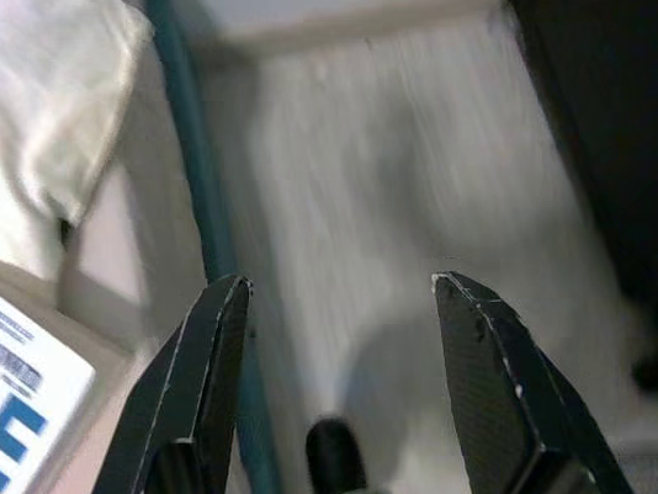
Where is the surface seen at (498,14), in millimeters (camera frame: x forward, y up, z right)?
(782, 362, 263)

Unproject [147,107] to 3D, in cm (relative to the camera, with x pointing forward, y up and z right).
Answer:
(37.1, 10.5, -13.7)

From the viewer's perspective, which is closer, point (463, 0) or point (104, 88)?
point (104, 88)

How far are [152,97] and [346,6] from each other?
0.42 metres

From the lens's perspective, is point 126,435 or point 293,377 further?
point 293,377

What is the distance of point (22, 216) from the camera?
27.6 centimetres

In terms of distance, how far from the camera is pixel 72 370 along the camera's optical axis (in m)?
0.25

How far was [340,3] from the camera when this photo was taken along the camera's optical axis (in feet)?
2.29

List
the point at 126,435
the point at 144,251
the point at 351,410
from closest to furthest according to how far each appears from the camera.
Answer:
1. the point at 126,435
2. the point at 144,251
3. the point at 351,410

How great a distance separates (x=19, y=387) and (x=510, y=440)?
0.25m

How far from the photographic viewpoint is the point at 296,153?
0.75 m

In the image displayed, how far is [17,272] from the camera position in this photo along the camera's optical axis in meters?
0.28

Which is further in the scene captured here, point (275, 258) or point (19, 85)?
point (275, 258)

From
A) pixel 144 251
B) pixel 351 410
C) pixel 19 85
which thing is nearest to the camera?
pixel 19 85

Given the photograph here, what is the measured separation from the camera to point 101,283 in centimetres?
30.5

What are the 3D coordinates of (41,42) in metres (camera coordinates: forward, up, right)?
(0.285, 0.121, -0.170)

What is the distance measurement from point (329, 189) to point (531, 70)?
1.216 feet

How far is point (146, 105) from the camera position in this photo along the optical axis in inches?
14.49

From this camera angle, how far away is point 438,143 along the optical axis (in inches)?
29.96

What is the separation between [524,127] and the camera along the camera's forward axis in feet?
2.53

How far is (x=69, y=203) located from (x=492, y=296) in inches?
10.70

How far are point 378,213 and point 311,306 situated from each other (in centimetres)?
16.7

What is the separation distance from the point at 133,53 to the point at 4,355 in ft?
0.66
